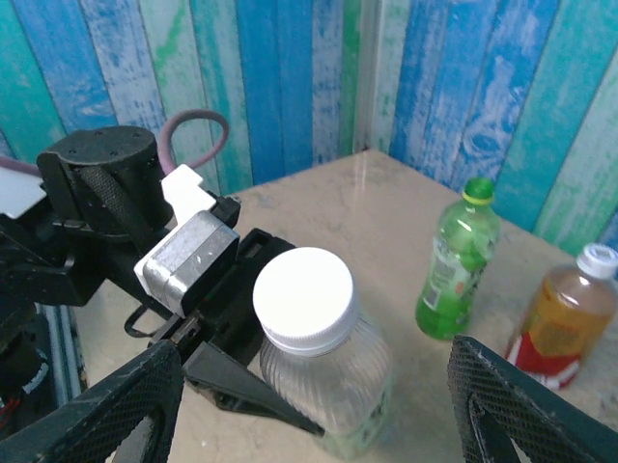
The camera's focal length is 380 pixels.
Q1. Can you measure the white cap near x=304, y=297 to the yellow-green cap near x=478, y=190? (Unit: mm) Return JSON.
A1. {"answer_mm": 302}

Q2. Find which of the white cap near x=304, y=297 and the yellow-green cap near x=478, y=190 lies farther from the camera. Return JSON.
A2. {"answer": "yellow-green cap"}

Q3. Find the distance between point x=201, y=379 and point x=60, y=385. (Unit: mm) Return JSON.
A3. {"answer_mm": 365}

Q4. camera to point x=60, y=385 distance pls
(Unit: mm) Return JSON.
A4. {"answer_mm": 447}

Q5. Find the depth of point x=456, y=316. (Unit: mm) Return JSON.
A5. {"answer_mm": 460}

Q6. Compute the depth of point x=170, y=38 in camera coordinates. (Unit: mm) Return JSON.
A6. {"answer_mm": 628}

Q7. how about point x=416, y=158, is it farther than 500 mm from the camera
Return JSON.
A7. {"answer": true}

